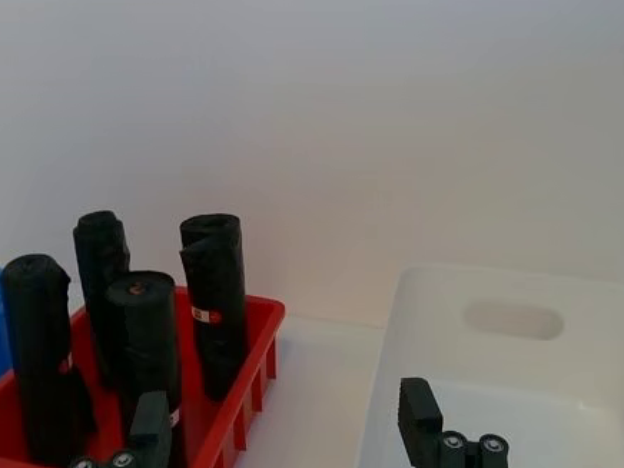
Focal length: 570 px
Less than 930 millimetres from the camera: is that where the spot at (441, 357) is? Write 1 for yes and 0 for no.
1
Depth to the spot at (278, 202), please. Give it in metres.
Approx. 0.578 metres.
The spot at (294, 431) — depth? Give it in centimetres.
Approx. 45.7 centimetres.
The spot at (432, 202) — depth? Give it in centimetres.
Approx. 54.1 centimetres.
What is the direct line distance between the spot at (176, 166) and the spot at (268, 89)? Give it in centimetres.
Approx. 13.3 centimetres.
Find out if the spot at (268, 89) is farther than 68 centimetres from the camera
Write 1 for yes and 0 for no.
0
